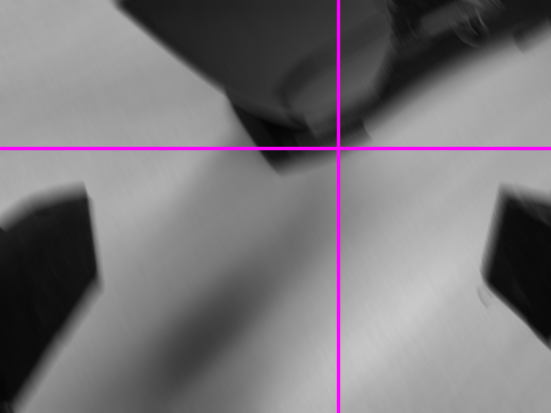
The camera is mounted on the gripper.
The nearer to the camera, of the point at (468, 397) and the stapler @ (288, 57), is the stapler @ (288, 57).
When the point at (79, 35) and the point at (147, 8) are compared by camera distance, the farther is the point at (79, 35).
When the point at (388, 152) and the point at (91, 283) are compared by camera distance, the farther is the point at (388, 152).
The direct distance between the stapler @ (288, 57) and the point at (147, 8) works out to 0.040 metres.
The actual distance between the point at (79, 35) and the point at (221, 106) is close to 0.072 metres.
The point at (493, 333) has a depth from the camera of 0.181 metres.
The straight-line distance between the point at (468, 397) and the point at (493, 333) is 0.031 metres.
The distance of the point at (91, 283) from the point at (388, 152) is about 0.151 metres.
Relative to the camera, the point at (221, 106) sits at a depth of 0.184 metres.
